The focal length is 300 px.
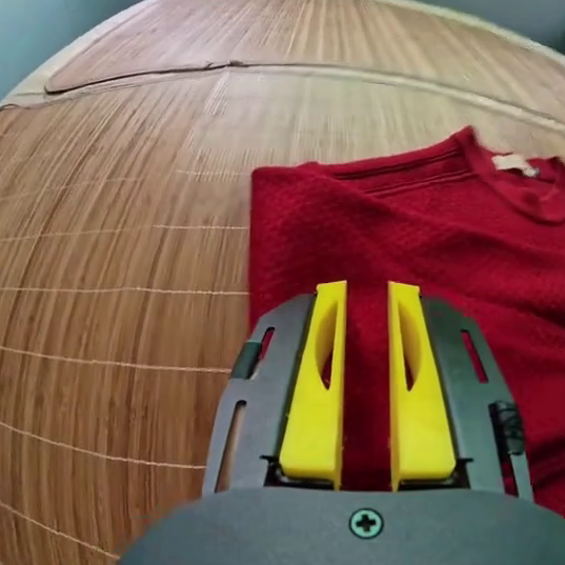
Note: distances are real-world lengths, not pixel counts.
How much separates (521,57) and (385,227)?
90.3 cm

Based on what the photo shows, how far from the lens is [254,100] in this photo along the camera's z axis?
0.323m

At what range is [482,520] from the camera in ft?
0.116

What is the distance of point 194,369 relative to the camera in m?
0.190

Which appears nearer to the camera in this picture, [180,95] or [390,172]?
[390,172]

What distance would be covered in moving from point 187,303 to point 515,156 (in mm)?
386

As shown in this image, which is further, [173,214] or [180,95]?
[180,95]

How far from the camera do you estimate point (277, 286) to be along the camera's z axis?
183mm

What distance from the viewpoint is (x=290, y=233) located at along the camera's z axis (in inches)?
7.74

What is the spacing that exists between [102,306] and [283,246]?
0.148 m

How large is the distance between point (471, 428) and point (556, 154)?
0.484 metres

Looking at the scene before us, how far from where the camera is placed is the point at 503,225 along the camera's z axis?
21.4cm

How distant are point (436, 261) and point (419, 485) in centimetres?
17.6

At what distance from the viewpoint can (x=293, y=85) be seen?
0.339m

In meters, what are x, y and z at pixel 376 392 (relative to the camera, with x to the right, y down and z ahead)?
(0.050, 0.063, 0.154)

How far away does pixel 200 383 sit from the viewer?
0.608ft

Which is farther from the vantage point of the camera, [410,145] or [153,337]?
[410,145]

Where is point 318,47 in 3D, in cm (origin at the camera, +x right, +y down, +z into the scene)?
(3.3, -39.1, 40.8)

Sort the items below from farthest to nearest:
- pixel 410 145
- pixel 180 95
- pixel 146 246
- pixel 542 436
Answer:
pixel 180 95, pixel 410 145, pixel 146 246, pixel 542 436

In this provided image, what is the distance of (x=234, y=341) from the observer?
197 mm

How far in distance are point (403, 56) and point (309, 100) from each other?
0.863ft

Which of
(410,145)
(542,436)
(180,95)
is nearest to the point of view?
(542,436)

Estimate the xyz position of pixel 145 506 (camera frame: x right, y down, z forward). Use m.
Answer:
(-0.097, 0.136, 0.150)
